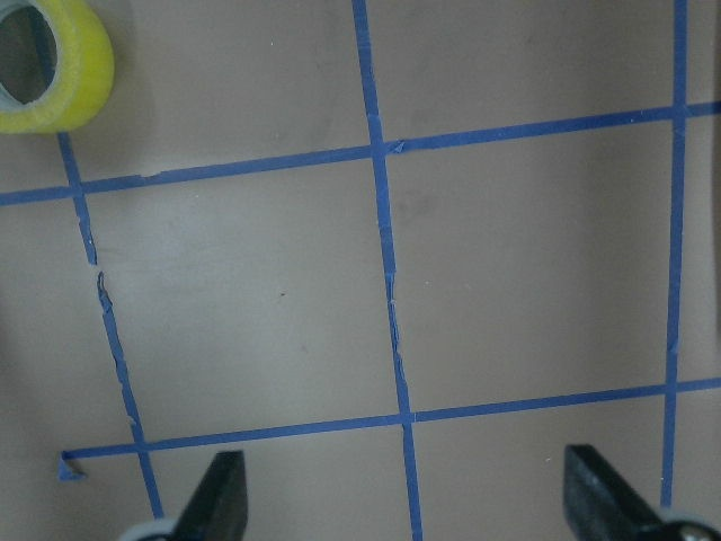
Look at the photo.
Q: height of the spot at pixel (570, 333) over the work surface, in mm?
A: 0 mm
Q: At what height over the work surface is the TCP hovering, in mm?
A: 287 mm
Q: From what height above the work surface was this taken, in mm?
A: 427 mm
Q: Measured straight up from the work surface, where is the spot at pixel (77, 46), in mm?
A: 45 mm
